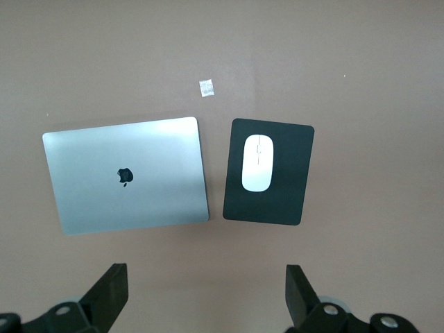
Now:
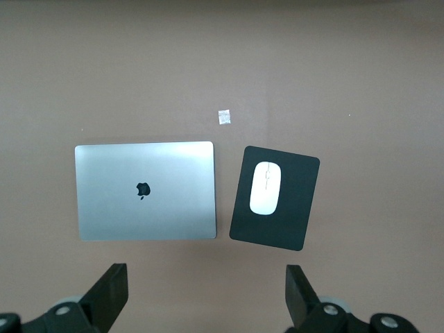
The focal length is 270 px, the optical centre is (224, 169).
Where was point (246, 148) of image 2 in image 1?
[234, 121]
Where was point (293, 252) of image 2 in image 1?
[291, 227]
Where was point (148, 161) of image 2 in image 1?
[126, 144]
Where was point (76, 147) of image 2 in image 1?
[44, 135]
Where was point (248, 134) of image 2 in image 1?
[235, 106]
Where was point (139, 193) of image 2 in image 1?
[122, 180]
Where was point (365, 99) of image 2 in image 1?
[362, 56]
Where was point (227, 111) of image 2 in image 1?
[210, 81]
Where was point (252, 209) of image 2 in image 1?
[245, 187]
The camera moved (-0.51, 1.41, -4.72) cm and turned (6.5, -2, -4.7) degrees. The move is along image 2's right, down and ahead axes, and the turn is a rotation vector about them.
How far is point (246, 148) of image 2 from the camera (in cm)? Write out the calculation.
Match in image 1: (234, 121)
Lens distortion: small
Corrected for the turn = (234, 121) rotated by (-6.5, 2, 4.7) degrees = (246, 153)
Shift in y = 153 - 148 = 5 px, too small to triangulate
Estimated depth ≈ 57.7 cm
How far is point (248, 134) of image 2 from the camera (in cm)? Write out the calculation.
Match in image 1: (235, 106)
Lens distortion: small
Corrected for the turn = (235, 106) rotated by (-6.5, 2, 4.7) degrees = (248, 139)
Shift in y = 139 - 134 = 5 px, too small to triangulate
Estimated depth ≈ 57.6 cm
